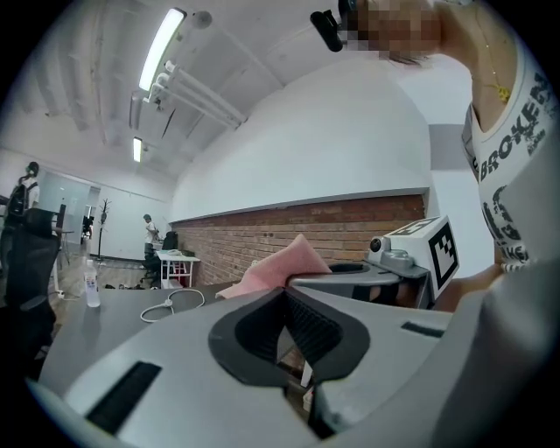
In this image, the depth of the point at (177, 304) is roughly 0.543 meters.
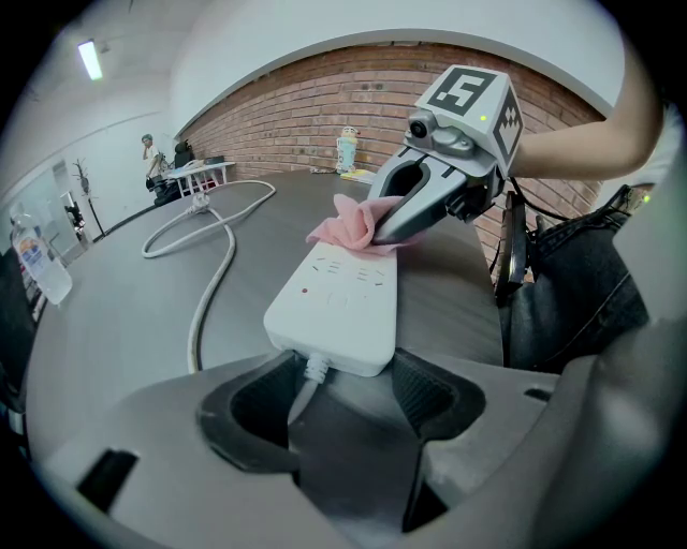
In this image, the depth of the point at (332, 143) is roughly 0.777 meters.
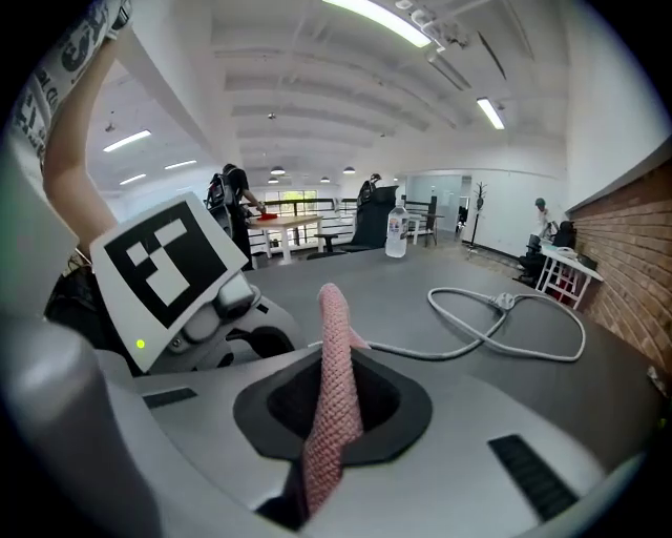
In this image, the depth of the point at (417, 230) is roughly 2.616 meters.
